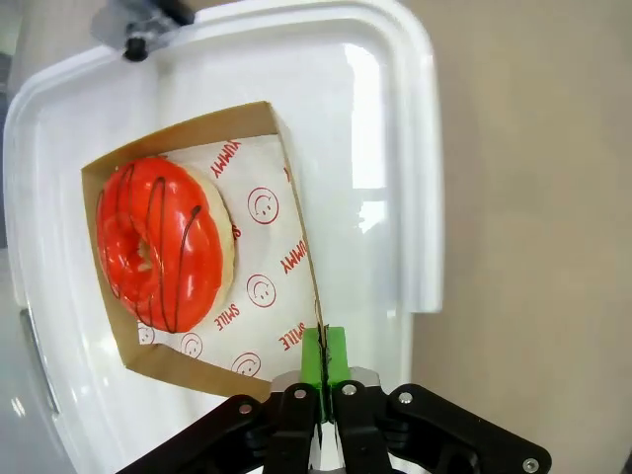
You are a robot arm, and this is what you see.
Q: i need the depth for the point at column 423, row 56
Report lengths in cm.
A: Relative to the camera, the point at column 423, row 56 sits at a depth of 16.3 centimeters.
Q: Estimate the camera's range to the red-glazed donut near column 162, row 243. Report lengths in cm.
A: Relative to the camera, the red-glazed donut near column 162, row 243 sits at a depth of 16.2 centimeters.
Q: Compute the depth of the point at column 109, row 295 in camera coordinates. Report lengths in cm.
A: Measured from the camera, the point at column 109, row 295 is 19.1 centimeters away.
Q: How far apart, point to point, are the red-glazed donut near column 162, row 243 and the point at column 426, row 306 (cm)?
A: In the real scene, the red-glazed donut near column 162, row 243 and the point at column 426, row 306 are separated by 13.7 centimeters, point to point.
